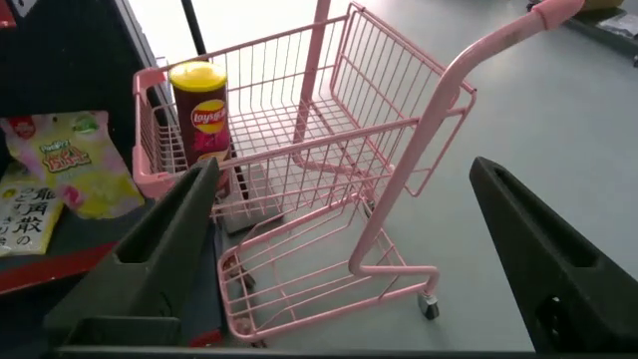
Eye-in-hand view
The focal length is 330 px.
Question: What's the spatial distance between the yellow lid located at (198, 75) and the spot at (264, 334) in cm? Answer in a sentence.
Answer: The distance separating the yellow lid located at (198, 75) and the spot at (264, 334) is roughly 73.0 cm.

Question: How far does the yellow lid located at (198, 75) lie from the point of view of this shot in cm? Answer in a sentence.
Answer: From where the picture was taken, the yellow lid located at (198, 75) is about 40.0 cm away.

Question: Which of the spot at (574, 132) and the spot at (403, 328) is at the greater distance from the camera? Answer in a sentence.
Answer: Of the spot at (574, 132) and the spot at (403, 328), the one farther from the camera is the spot at (574, 132).

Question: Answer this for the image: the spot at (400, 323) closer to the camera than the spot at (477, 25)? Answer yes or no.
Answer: Yes

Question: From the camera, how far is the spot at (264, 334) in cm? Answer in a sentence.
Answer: From the viewpoint of this photo, the spot at (264, 334) is 88.0 cm away.

